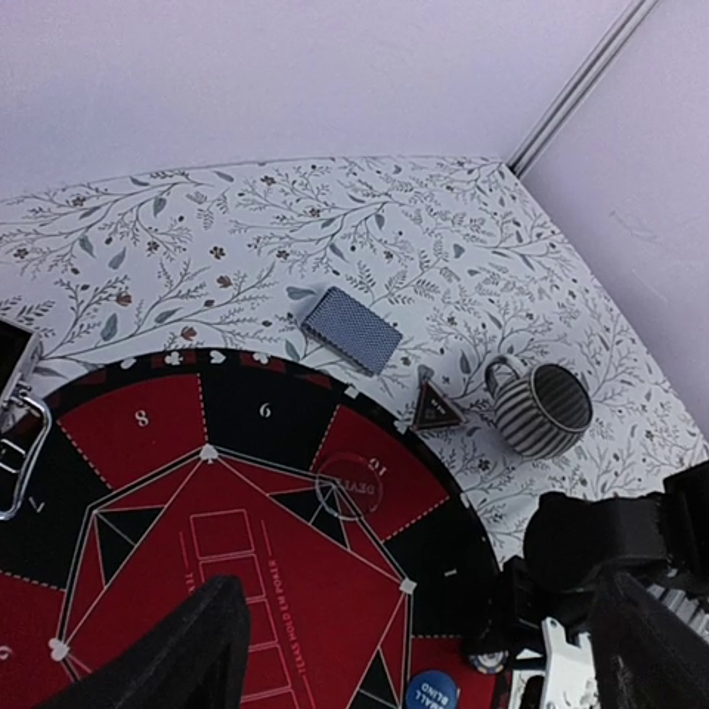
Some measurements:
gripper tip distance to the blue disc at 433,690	34.8 cm
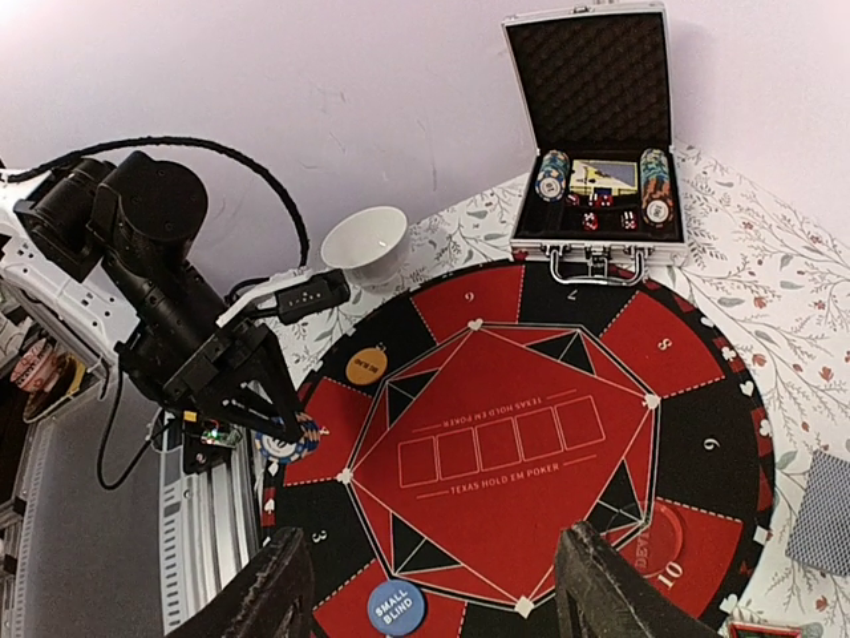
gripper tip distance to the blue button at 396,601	28.0 cm
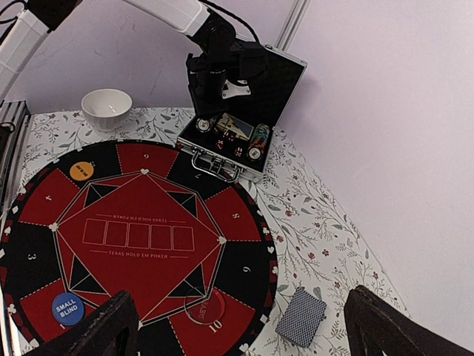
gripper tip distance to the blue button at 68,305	31.2 cm
